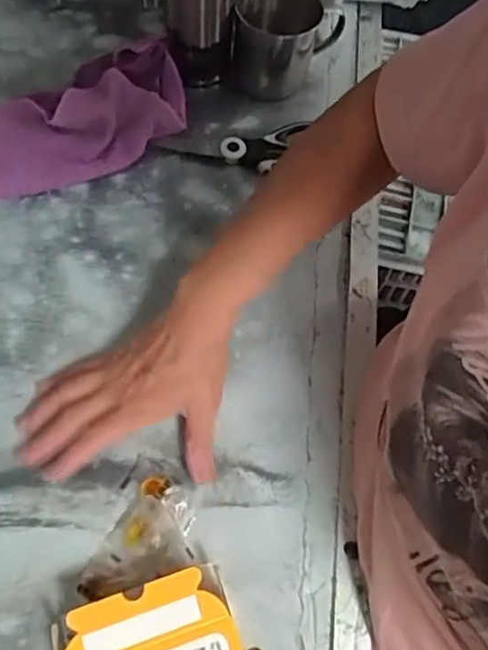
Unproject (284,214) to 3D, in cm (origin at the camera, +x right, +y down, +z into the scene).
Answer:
(2.9, -8.0, 42.7)

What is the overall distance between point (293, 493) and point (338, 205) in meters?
0.21

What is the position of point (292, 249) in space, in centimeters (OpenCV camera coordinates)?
(3.5, -5.5, 43.2)

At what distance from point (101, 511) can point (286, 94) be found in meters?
0.43

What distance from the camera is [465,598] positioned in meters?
0.33

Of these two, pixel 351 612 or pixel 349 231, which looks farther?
pixel 349 231

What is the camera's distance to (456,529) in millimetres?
320

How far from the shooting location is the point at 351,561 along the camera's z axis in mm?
425

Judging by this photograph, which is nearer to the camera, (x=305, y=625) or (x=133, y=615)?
(x=133, y=615)

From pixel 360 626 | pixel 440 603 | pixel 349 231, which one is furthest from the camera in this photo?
pixel 349 231

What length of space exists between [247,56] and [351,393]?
1.135ft

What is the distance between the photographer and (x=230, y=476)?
1.451ft

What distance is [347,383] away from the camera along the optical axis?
0.48m

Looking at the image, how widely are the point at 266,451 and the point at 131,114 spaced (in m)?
0.33

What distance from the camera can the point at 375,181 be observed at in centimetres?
43.0

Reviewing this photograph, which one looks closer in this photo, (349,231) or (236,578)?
(236,578)

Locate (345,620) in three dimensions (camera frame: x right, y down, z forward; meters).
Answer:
(0.066, 0.194, 0.410)

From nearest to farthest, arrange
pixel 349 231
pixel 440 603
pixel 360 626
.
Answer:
pixel 440 603, pixel 360 626, pixel 349 231

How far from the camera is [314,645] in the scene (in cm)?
40.5

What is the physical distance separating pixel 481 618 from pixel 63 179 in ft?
1.50

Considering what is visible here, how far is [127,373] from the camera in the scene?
423mm

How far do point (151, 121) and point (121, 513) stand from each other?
352 millimetres

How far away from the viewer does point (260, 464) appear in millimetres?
448
